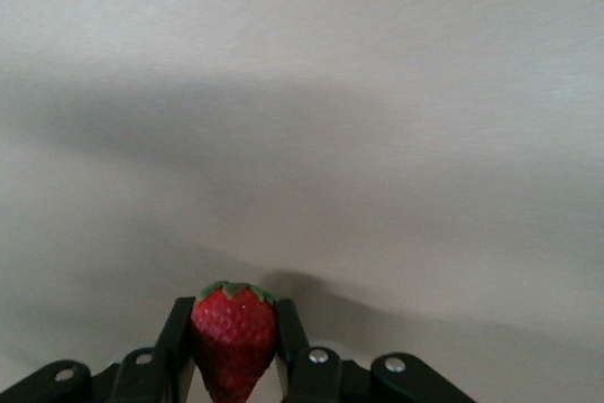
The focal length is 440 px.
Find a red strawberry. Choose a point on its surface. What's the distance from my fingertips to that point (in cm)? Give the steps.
Where the fingertips would meet: pixel (236, 321), depth ≈ 16.4 cm
Red strawberry: pixel (234, 324), depth ≈ 13.3 cm
Forward = object depth − fingertip depth = 13.3 − 16.4 = -3.1 cm
Right of the fingertips ≈ 0.1 cm
Down from the fingertips ≈ -1.0 cm
Total distance = √(forward² + right² + down²) = √((-3.1)² + 0.1² + (-1.0)²) = 3.3 cm
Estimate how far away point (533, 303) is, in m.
0.141
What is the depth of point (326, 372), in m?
0.111
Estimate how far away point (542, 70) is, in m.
0.130
